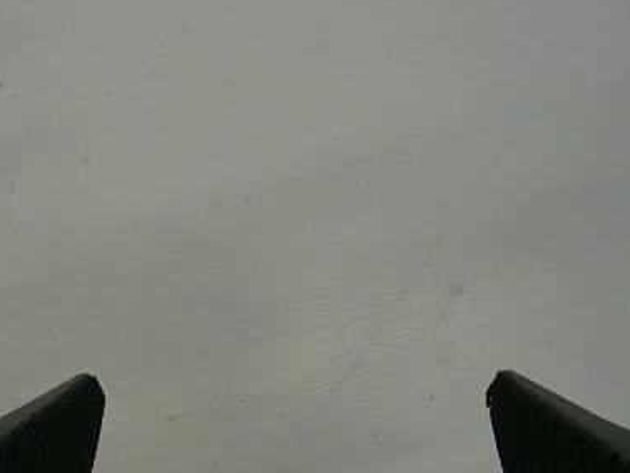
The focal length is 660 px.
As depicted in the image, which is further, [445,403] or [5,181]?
[5,181]

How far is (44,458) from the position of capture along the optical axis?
4.40 inches

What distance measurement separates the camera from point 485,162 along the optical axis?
1.115ft

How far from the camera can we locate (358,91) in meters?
0.358

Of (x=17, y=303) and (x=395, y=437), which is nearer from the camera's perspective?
(x=395, y=437)

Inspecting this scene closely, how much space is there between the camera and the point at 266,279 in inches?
13.02

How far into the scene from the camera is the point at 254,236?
338 millimetres

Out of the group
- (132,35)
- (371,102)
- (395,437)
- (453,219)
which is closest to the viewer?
(395,437)

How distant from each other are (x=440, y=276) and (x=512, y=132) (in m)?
0.085

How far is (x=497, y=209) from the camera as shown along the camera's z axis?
1.089 feet

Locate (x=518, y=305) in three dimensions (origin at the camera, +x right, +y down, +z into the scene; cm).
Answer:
(9.8, 3.3, 31.7)

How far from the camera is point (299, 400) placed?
12.27 inches

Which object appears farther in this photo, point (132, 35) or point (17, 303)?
point (132, 35)

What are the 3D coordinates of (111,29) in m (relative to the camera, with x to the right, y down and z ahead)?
(-0.116, -0.117, 0.382)

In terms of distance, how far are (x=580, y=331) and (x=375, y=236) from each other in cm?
10.8

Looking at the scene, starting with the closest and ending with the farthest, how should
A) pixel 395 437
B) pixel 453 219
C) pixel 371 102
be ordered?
pixel 395 437 < pixel 453 219 < pixel 371 102

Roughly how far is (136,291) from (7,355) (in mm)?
74

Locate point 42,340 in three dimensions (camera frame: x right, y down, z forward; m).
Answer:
(-0.140, 0.053, 0.331)

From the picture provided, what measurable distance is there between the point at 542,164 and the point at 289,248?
0.439ft

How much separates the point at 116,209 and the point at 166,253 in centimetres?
3.8

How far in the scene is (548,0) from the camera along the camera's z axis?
36.4cm

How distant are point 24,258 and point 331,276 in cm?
16.4

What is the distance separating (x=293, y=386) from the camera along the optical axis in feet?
1.030
